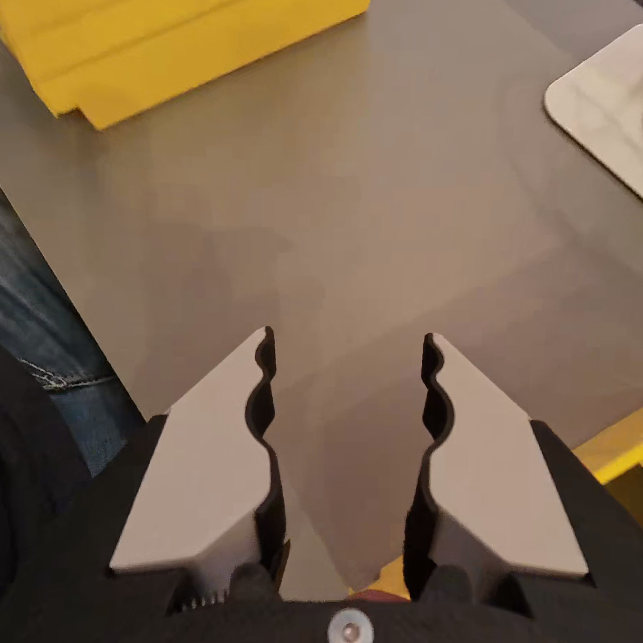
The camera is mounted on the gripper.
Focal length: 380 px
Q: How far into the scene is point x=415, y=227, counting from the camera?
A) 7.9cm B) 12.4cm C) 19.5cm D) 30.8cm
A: D
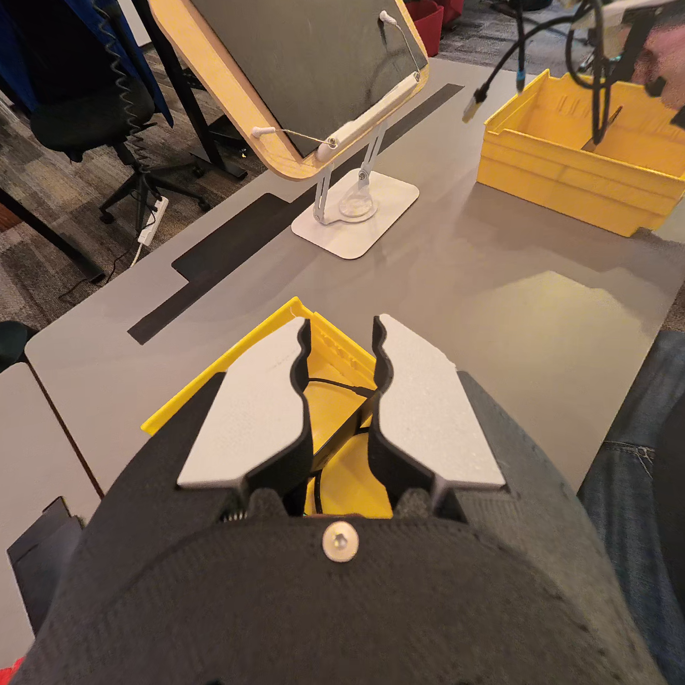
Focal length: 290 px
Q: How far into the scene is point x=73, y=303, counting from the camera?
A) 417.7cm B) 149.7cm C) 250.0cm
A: B
